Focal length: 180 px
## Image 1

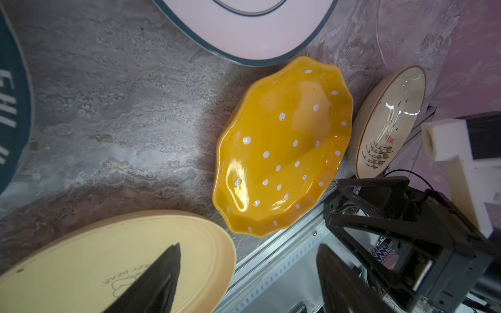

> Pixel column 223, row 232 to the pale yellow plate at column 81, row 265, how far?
4.6 in.
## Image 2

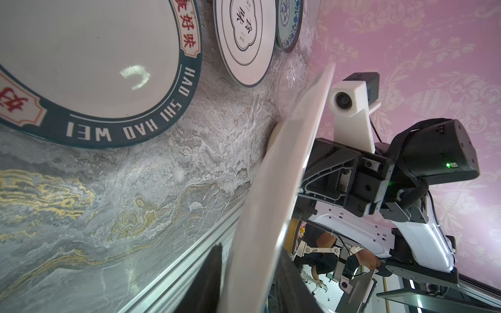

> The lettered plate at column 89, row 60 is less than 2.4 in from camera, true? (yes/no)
No.
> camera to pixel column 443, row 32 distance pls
20.0 in.
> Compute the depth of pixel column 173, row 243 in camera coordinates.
10.5 in.
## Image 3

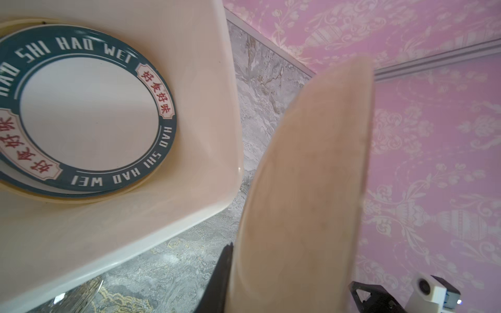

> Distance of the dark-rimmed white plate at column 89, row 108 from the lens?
8.3 in.
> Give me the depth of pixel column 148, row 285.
11.9 in.
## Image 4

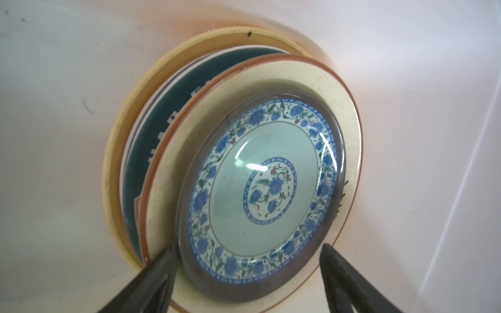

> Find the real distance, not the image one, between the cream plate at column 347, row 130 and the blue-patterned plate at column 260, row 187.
3.3 in.
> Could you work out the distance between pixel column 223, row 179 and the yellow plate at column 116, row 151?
2.3 in.
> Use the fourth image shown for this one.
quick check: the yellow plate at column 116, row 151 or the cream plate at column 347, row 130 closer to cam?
The yellow plate.
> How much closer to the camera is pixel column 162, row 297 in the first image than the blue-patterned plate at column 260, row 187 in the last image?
1.8 in.
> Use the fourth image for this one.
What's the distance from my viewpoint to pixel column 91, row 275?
5.5 in.
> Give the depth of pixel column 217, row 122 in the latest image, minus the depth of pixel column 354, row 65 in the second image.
-21.3 in.
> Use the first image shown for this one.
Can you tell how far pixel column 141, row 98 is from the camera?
4.8 in.
